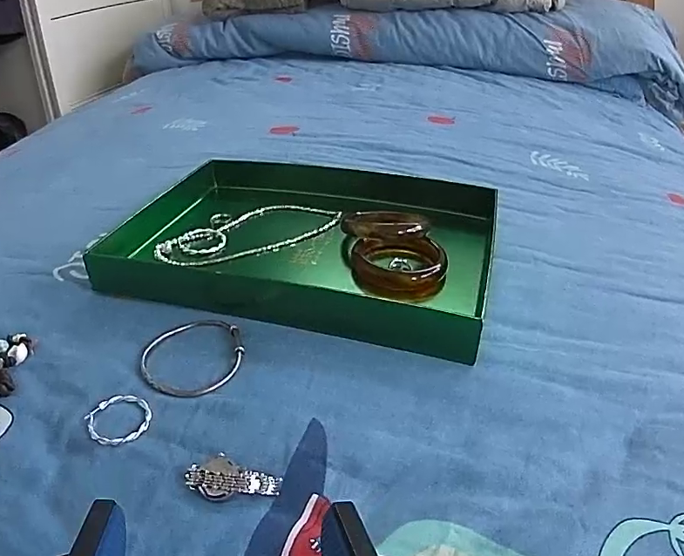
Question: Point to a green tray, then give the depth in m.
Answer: (281, 311), 0.356 m

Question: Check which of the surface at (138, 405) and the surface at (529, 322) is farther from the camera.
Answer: The surface at (529, 322)

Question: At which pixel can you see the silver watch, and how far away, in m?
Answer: (233, 478), 0.248 m

